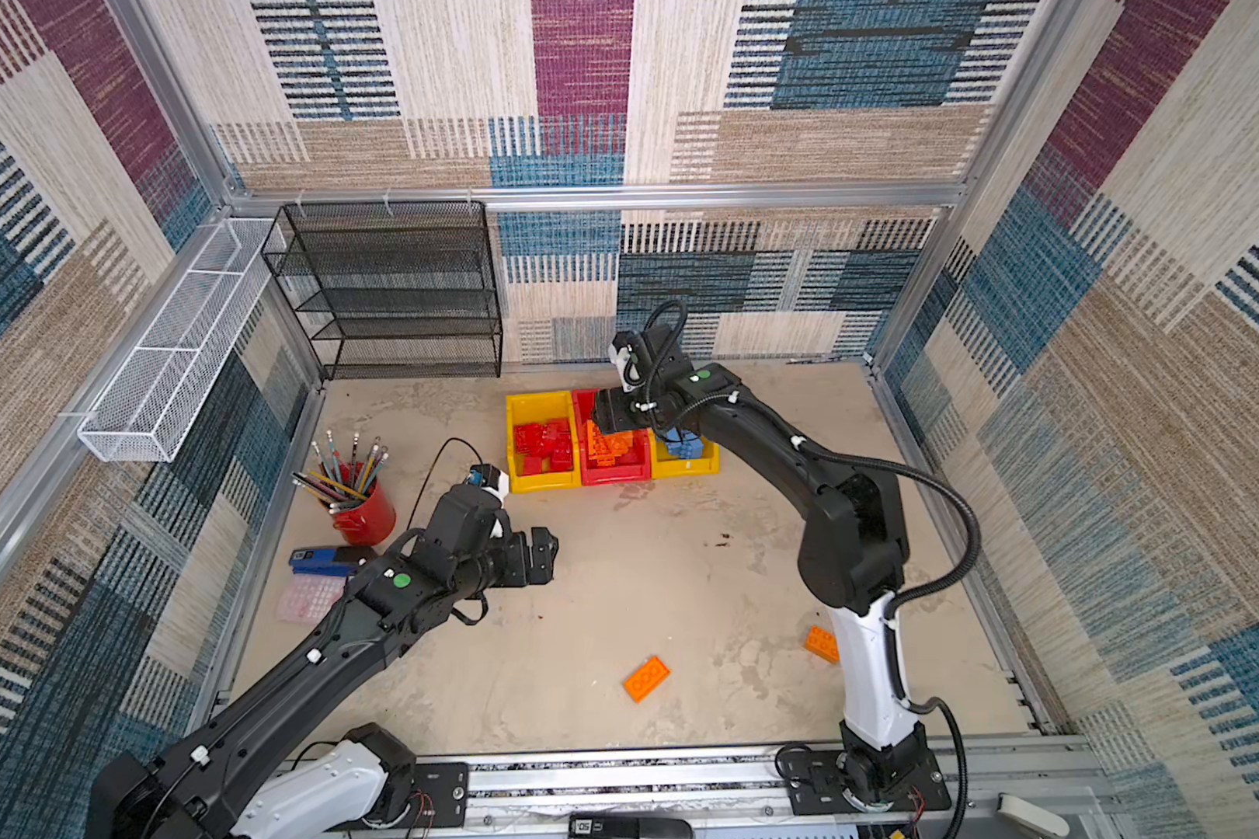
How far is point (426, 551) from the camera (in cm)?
59.2
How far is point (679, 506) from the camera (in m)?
1.020
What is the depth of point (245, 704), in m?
0.452
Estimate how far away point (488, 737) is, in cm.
79.7
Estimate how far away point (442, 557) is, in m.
0.585
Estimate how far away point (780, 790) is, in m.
0.765
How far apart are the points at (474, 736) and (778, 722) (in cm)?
41.5
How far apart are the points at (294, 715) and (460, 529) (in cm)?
20.1
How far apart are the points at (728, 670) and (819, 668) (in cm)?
13.1
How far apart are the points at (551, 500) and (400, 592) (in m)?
0.505
